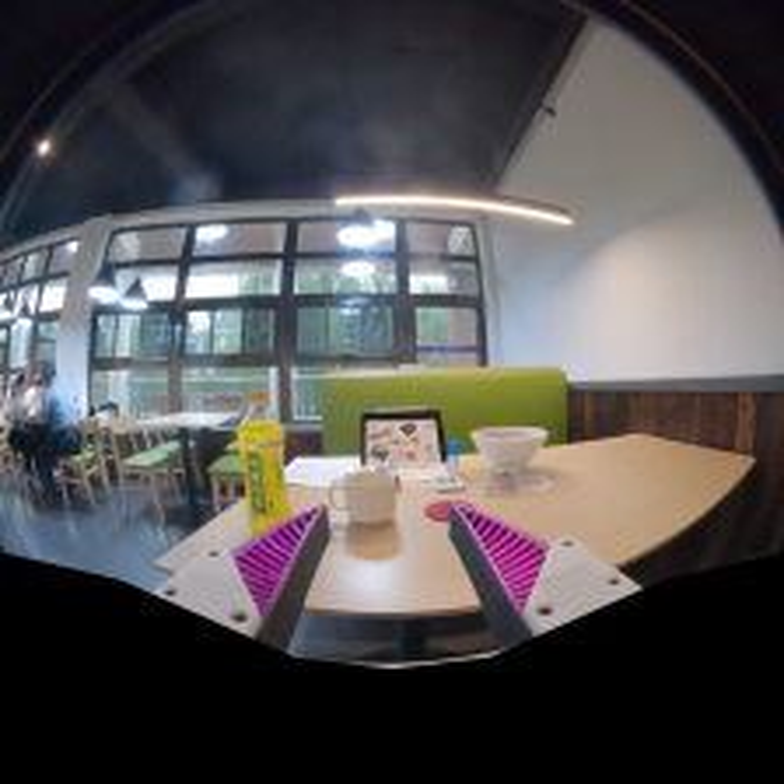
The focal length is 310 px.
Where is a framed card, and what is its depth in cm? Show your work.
Location: (404, 442)
Edges: (362, 439), (442, 439)
Apparent size = 442 − 362 = 80 px
Physical size ≈ 24.4 cm
Distance = focal length × physical size / apparent size = 310 × 24.4 / 80 = 94.5 cm
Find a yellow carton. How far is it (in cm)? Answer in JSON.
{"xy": [264, 470], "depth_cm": 38.8}
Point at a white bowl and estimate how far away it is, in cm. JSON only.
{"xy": [512, 449], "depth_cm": 65.9}
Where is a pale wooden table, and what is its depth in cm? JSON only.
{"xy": [386, 579], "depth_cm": 30.5}
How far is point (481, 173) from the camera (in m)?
2.560
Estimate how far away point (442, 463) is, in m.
0.850
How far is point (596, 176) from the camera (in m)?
1.187
